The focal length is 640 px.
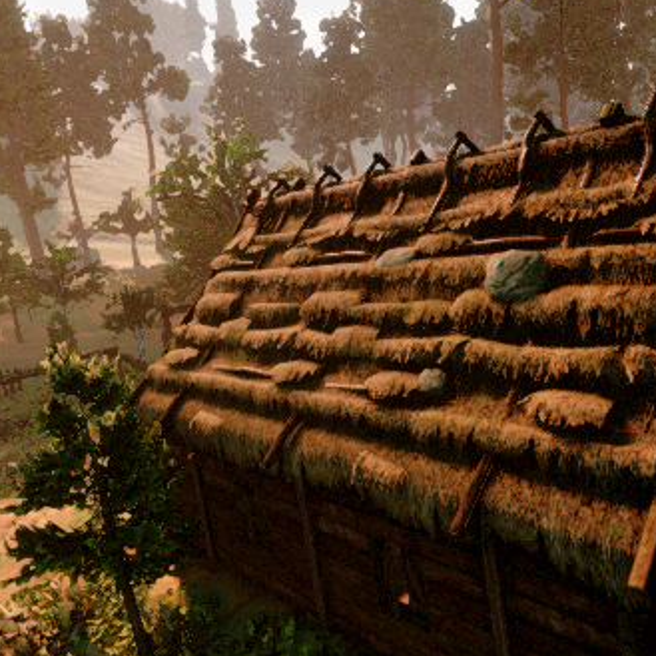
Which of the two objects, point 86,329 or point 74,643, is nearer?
point 74,643

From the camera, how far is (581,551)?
21.4 feet

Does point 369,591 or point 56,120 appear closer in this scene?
point 369,591

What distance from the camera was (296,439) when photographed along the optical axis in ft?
34.7

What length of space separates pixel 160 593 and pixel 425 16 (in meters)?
67.9

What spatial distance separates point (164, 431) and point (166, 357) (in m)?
2.04

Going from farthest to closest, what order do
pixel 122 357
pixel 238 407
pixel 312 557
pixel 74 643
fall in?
1. pixel 122 357
2. pixel 74 643
3. pixel 238 407
4. pixel 312 557

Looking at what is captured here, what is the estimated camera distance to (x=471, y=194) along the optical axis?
10.9 meters

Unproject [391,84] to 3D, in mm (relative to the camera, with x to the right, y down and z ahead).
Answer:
(7951, -29589, 75218)

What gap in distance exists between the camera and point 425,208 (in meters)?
11.6

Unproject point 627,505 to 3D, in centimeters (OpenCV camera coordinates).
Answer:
(305, 178, 635)

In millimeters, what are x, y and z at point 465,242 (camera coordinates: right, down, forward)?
(2294, -1432, 10268)

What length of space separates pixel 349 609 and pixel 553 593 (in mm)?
4451

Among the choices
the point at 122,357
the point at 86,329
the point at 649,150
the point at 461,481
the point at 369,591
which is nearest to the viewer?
the point at 461,481

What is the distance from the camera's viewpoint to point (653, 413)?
6680mm

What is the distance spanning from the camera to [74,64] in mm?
63639

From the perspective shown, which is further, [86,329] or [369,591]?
[86,329]

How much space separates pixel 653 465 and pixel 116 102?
69070 millimetres

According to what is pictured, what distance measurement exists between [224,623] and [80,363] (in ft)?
19.4

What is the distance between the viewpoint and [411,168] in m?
12.2

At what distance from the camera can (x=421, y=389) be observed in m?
8.96

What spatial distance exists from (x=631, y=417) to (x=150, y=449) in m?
8.34

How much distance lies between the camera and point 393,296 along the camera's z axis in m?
10.8
